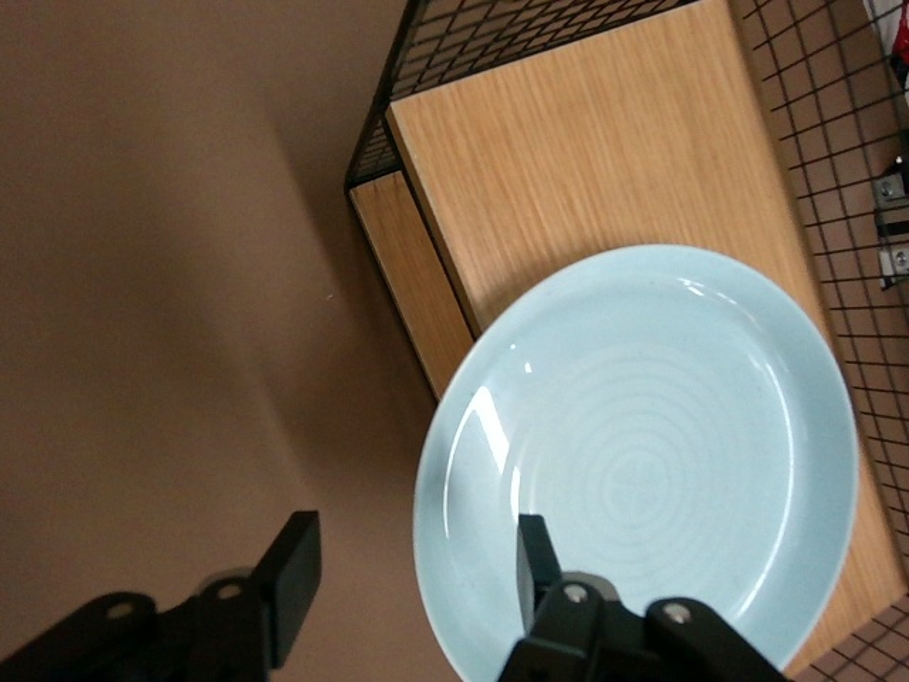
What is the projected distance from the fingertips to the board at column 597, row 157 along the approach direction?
about 6.1 centimetres
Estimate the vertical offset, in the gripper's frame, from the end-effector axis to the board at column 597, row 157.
12.5 centimetres up
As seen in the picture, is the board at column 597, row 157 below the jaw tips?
no
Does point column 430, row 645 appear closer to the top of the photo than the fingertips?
no
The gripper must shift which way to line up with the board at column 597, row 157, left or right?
right
